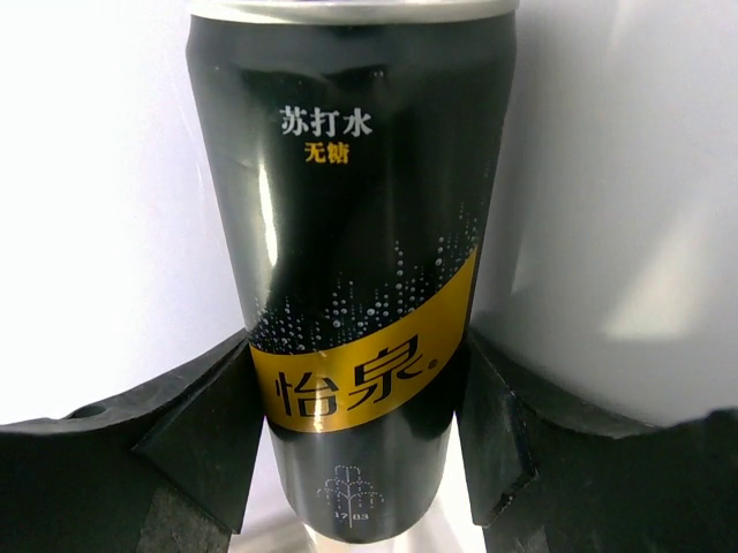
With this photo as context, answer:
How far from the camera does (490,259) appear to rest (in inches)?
4.57

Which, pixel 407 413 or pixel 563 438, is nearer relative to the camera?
pixel 563 438

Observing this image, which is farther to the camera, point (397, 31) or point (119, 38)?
point (119, 38)

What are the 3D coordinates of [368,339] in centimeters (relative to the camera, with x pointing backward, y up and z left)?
(-9.4, -1.3, 0.2)

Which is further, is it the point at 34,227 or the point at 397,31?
the point at 34,227

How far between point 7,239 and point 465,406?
144mm

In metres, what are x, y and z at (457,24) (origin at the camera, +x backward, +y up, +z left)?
(-0.069, 0.039, -0.012)

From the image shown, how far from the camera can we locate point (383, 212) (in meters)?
0.080

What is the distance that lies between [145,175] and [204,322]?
6.2 centimetres

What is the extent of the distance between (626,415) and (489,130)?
0.059m

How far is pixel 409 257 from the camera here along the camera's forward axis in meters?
0.086

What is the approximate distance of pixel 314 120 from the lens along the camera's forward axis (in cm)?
6.9

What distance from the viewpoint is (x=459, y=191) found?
8.5cm

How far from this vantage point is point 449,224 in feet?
0.285

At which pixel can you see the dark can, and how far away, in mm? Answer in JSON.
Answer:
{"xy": [346, 265], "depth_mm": 84}

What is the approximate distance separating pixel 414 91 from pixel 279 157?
24 mm

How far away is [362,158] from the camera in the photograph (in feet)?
0.241

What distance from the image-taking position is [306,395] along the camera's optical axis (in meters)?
0.103
